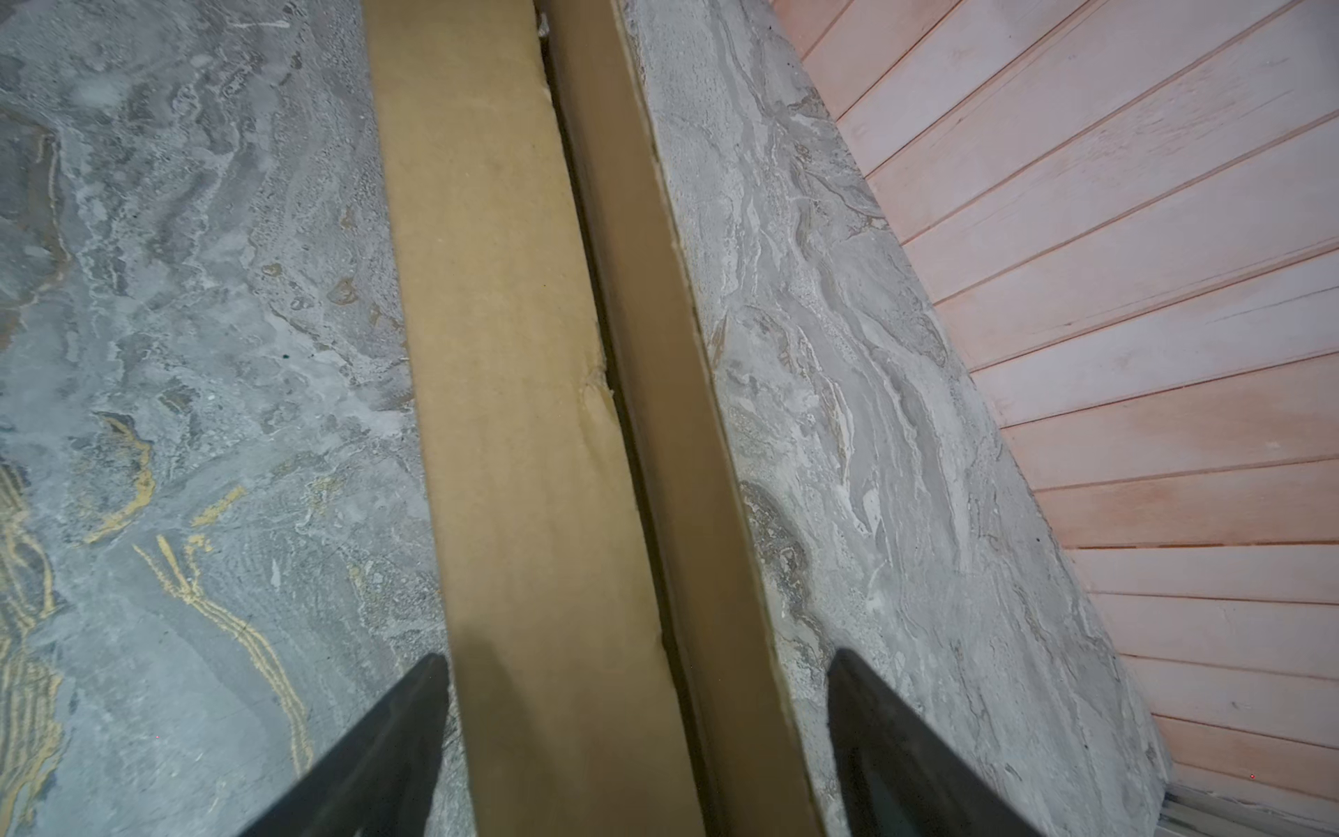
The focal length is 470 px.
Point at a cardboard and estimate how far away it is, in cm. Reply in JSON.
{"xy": [565, 687], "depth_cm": 10.5}
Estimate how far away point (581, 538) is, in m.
0.112
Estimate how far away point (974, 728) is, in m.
0.384
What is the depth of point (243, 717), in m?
0.205
